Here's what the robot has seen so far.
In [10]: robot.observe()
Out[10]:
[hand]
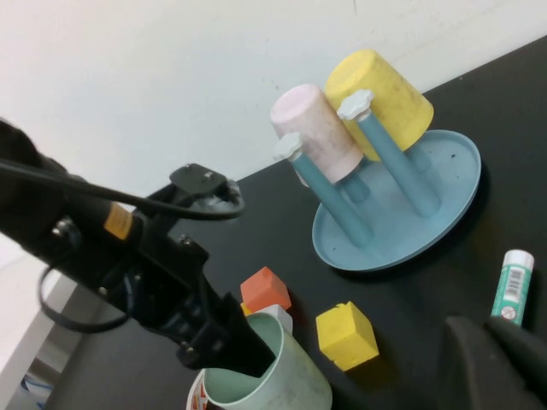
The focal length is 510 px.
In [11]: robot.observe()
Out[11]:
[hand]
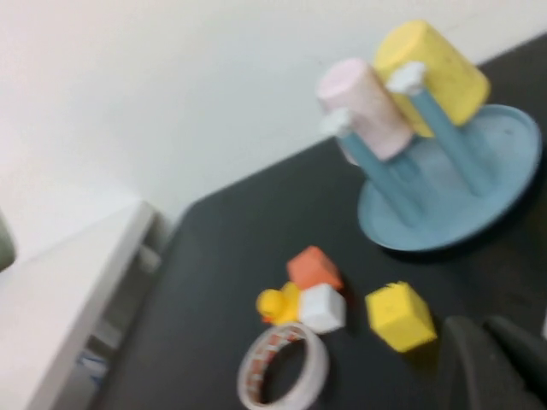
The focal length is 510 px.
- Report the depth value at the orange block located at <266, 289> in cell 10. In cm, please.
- That's 50.4 cm.
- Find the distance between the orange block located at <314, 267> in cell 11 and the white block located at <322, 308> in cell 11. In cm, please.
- Looks like 5.3 cm.
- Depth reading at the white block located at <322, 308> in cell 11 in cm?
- 46.5 cm from the camera.
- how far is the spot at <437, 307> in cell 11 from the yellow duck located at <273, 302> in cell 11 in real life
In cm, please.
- ~17.0 cm
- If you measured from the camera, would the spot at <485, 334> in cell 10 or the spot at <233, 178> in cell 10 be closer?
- Pretty sure it's the spot at <485, 334> in cell 10.
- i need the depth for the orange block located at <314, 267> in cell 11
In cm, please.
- Maybe 50.6 cm.
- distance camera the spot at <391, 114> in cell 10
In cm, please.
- 45.0 cm from the camera.
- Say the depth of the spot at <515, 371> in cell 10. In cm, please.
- Somewhere near 8.9 cm.
